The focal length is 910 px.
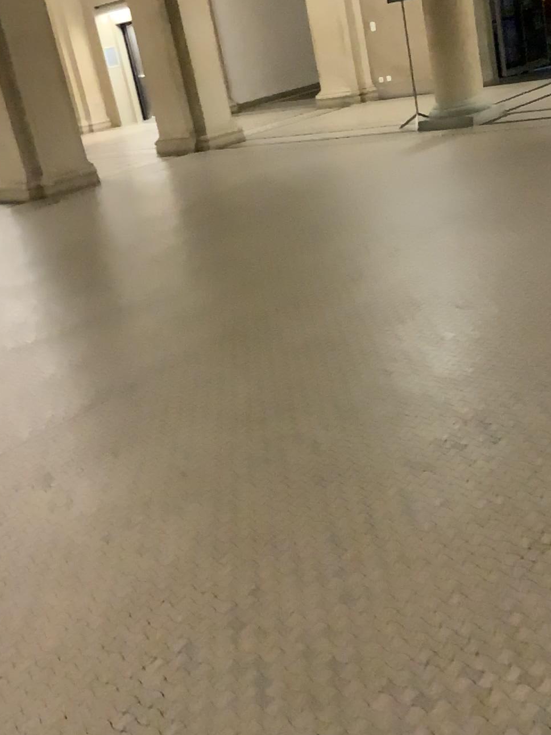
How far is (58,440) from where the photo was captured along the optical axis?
11.9 feet

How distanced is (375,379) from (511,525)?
1.19 m

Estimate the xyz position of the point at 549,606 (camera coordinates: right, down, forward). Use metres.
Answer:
(0.62, 0.54, 2.09)

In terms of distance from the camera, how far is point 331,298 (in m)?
4.61

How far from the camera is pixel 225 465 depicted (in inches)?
122

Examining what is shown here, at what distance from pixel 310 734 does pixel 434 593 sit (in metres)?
0.50

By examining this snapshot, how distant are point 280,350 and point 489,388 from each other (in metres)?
1.11

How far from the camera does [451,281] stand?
450 cm

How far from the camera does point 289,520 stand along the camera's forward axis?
2679mm

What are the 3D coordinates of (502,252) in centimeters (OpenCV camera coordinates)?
(122, -62, 481)

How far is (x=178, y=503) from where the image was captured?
2.91 m

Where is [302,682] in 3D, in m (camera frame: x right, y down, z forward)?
(0.06, 0.68, 2.03)

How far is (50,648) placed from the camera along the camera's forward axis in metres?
2.34

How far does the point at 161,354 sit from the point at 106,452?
1.00 meters

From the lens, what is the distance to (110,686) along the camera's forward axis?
84.9 inches

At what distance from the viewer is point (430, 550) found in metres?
2.39
